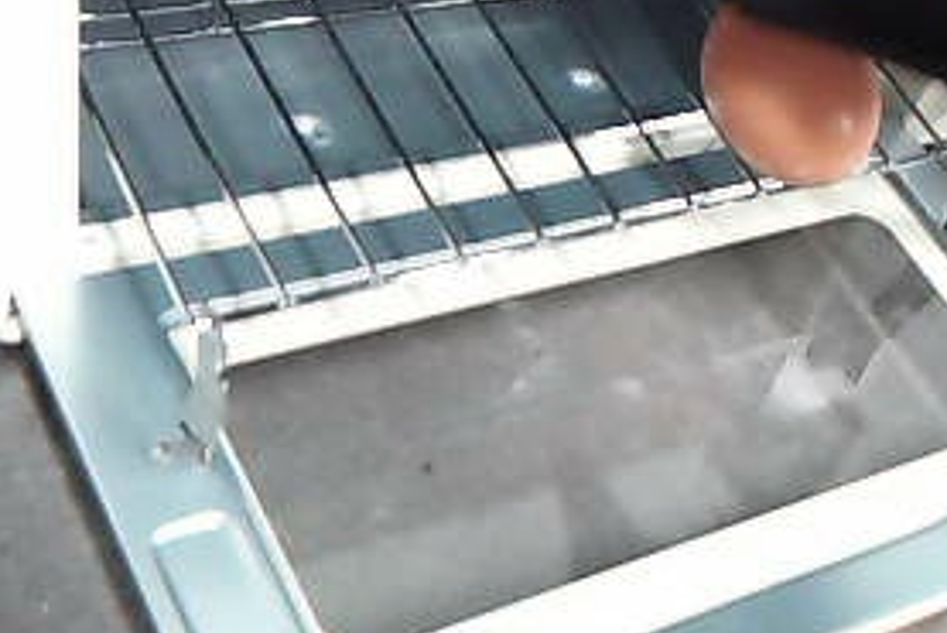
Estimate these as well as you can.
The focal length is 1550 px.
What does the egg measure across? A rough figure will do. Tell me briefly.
0.05m wide.
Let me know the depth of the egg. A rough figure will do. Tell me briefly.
The camera is 0.42m from the egg.
